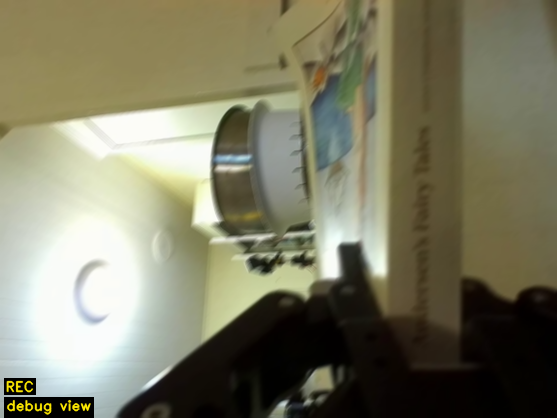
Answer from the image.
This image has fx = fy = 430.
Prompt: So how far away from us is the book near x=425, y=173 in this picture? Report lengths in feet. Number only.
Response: 0.4

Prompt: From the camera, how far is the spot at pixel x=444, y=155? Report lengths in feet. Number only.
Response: 0.4

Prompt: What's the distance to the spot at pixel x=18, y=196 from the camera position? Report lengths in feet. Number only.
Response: 6.4

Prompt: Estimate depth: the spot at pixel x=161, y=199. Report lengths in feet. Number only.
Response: 10.6

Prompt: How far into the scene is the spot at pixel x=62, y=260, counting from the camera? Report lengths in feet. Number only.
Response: 7.3

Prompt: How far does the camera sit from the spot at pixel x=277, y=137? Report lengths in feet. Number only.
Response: 2.3

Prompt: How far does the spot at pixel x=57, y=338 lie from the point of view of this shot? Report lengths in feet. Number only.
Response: 7.2

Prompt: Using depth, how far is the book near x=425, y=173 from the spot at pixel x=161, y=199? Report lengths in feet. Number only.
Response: 10.7

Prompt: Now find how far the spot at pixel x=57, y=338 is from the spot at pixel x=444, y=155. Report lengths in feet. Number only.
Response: 8.1

